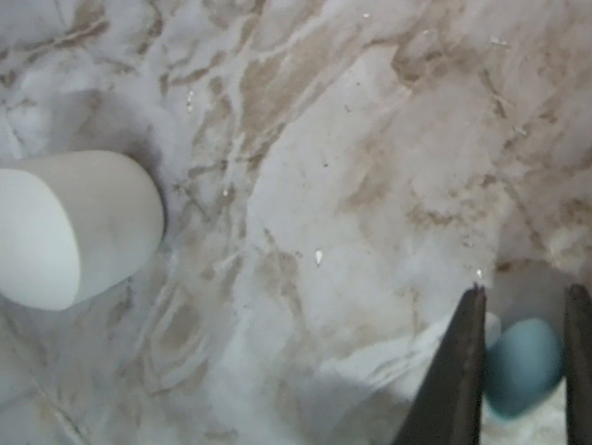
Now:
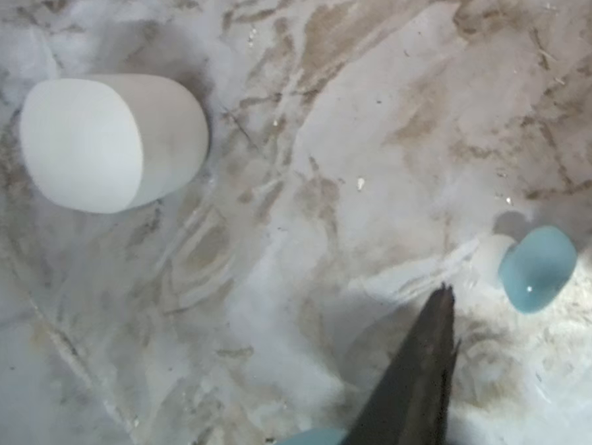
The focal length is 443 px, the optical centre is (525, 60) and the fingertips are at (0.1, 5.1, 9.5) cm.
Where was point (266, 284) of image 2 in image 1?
[240, 366]
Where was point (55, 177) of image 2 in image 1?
[1, 274]
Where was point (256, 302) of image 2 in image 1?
[233, 384]
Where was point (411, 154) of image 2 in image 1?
[367, 223]
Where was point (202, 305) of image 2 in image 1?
[183, 386]
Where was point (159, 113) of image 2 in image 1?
[96, 197]
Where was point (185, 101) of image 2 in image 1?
[132, 176]
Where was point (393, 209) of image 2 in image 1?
[356, 284]
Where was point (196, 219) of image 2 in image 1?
[165, 297]
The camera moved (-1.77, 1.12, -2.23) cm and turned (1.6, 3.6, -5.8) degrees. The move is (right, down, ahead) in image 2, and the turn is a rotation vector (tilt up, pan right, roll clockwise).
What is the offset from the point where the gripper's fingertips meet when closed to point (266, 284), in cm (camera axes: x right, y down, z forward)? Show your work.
Match in image 1: (240, 366)
Lens distortion: small
With the camera's turn undone = (240, 366) rotated by (-1.6, -3.6, 5.8) degrees = (160, 366)
Disparity in x = 160 - 266 = -106 px
Pixels from centre = 160 - 525 = -365 px
Depth = (focal length * move right - pixels from centre * move ahead) / disparity = (443 * (-1.77) - (-365) * (-2.23)) / (-106) = (-784.11 - 813.95) / (-106) = -1598.06 / (-106) = 15.1 cm
Right of the camera: about -8.9 cm
Down from the camera: about 7.1 cm
Offset = (right, down, depth) - fingertips = (-8.9, 7.1, 15.1) - (0.1, 5.1, 9.5) = (-9.0, 2.0, 5.6) cm
Would the fingertips close on that exact spot? no
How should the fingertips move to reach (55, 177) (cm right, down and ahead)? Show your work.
Match in image 1: (1, 274)
Lens distortion: small
With the camera's turn undone = (1, 274) rotated by (-1.6, -3.6, 5.8) degrees = (-101, 247)
Disparity in x = -101 - 55 = -156 px
Pixels from centre = -101 - 525 = -626 px
Depth = (focal length * move right - pixels from centre * move ahead) / disparity = (443 * (-1.77) - (-626) * (-2.23)) / (-156) = (-784.11 - 1395.98) / (-156) = -2180.09 / (-156) = 14.0 cm
Right of the camera: about -14.9 cm
Down from the camera: about 3.5 cm
Offset = (right, down, depth) - fingertips = (-14.9, 3.5, 14.0) - (0.1, 5.1, 9.5) = (-15.0, -1.6, 4.5) cm
Would the fingertips close on that exact spot? no
